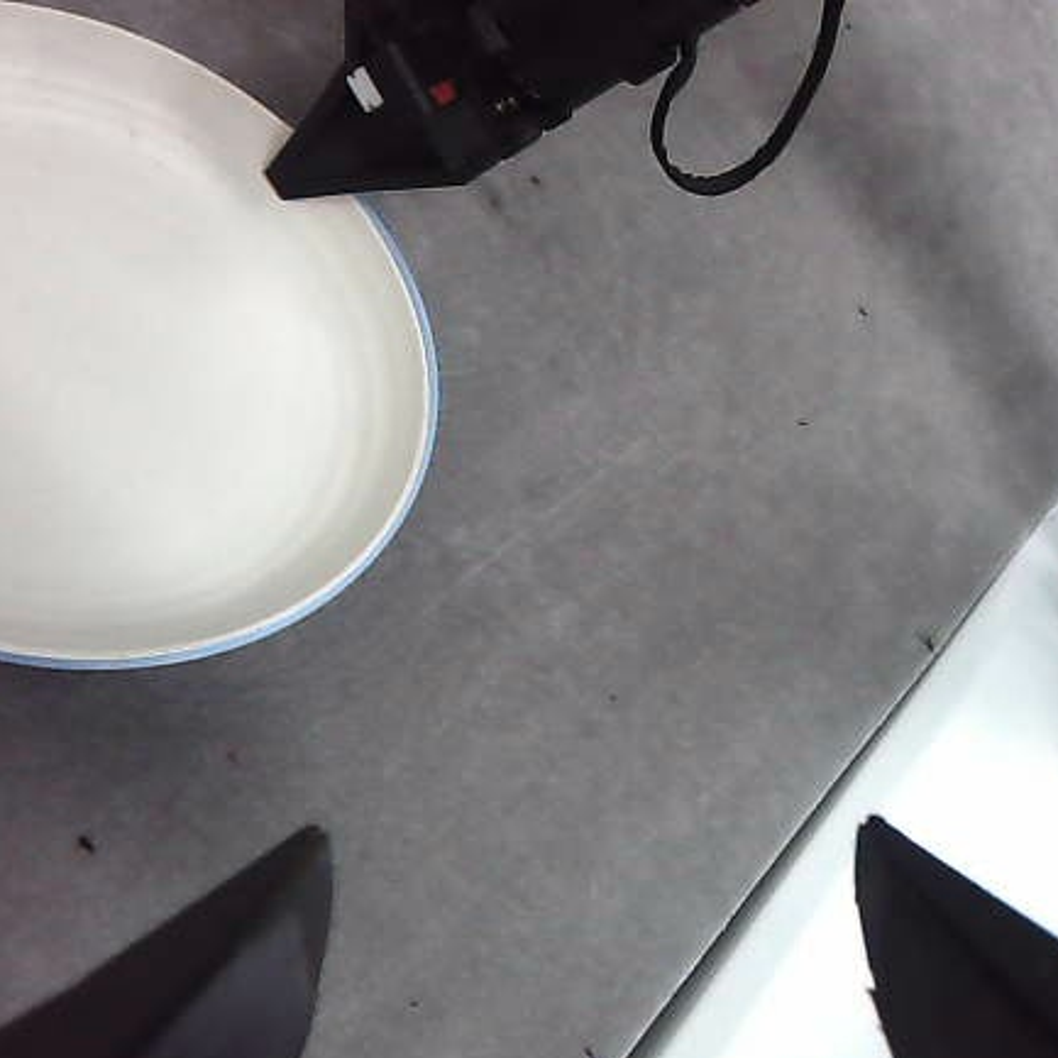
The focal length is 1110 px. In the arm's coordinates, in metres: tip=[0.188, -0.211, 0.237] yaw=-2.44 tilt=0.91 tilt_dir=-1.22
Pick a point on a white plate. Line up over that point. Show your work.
White plate: at (67, 343)
Going straight down, the gripper lands at: (284, 1042)
Offset right in the image ≈ -0.088 m
Offset up in the image ≈ 0.176 m
Image right, in the arm's axes = (cos(yaw), sin(yaw)) = (cos(-2.44), sin(-2.44)) = (-0.764, -0.645)
Image up, in the arm's axes = (-sin(yaw), cos(yaw)) = (0.645, -0.764)
Move = offset right * image right + offset up * image up = -0.088 * (-0.764, -0.645) + 0.176 * (0.645, -0.764) = (0.181, -0.078) m
Goal = tip + move = (0.188, -0.211) + (0.181, -0.078) = (0.369, -0.289) m
Distance to move = sqrt(0.181^2 + (-0.078)^2) = 0.197 m
Already lined up (within 0.02 m)? 0.197 >= 0.02, so no
